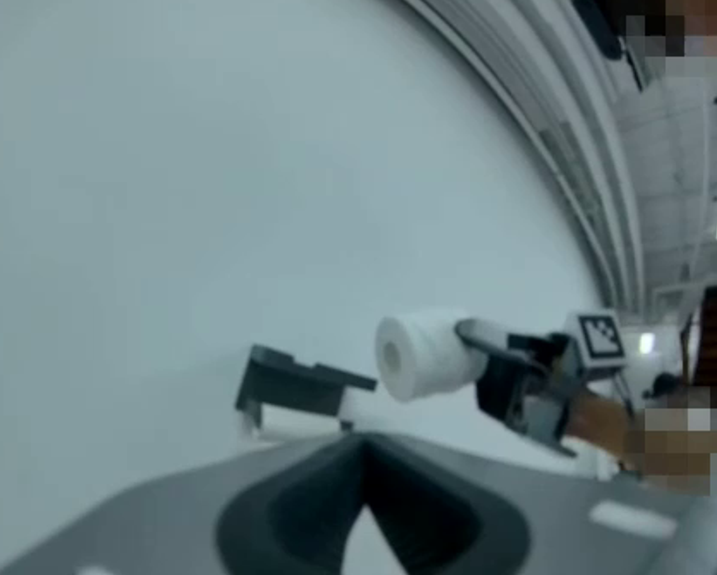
Distance of the spot at pixel (424, 157) from the lens, in meters? Digits only.
0.676
Which one is more distant from the lens: the spot at pixel (172, 278) or the spot at pixel (496, 150)?
spot at pixel (496, 150)
Depth reading at the spot at pixel (548, 275), in meters? Digits only.
1.130
